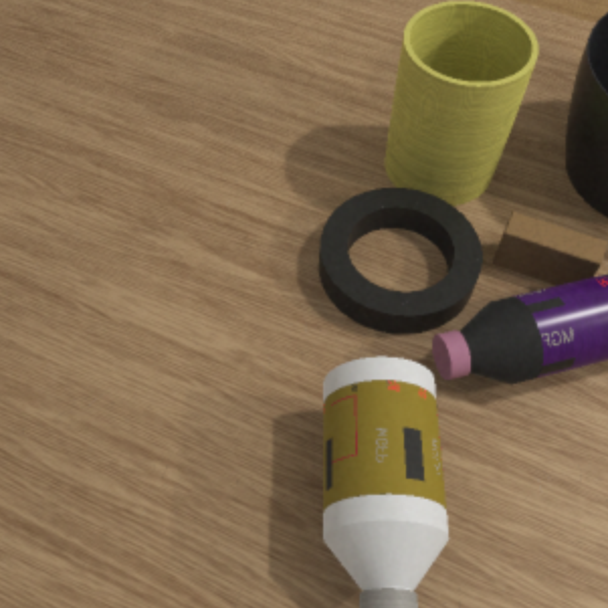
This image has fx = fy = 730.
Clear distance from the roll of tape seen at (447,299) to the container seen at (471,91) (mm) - 10 mm
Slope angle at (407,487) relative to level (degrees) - 14°
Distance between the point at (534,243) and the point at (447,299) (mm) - 75 mm
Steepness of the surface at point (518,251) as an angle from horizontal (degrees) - 90°
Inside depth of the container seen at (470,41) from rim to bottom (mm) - 114 mm
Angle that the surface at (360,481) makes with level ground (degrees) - 29°
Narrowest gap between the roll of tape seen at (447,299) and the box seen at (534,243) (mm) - 13 mm
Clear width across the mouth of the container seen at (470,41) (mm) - 83 mm
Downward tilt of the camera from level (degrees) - 56°
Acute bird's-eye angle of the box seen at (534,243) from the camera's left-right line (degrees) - 23°
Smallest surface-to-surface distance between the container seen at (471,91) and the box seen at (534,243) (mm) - 44 mm
